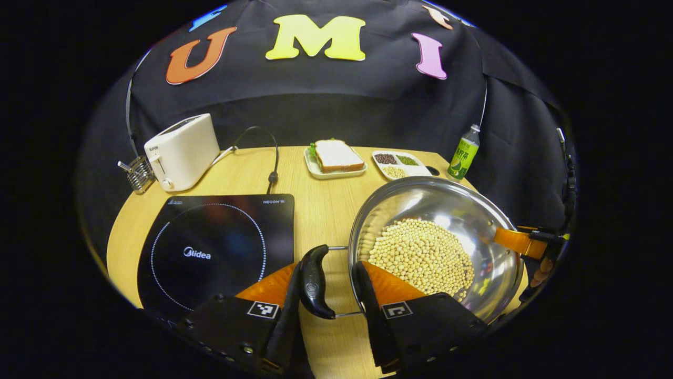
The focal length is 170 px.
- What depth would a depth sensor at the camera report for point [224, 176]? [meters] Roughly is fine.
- 0.33 m
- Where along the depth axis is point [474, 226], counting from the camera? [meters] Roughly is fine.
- 0.21 m
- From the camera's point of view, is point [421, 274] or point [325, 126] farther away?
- Point [325, 126]
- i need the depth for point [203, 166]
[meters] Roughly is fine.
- 0.32 m
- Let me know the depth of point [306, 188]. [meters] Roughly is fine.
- 0.34 m
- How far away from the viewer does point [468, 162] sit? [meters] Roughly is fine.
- 0.37 m
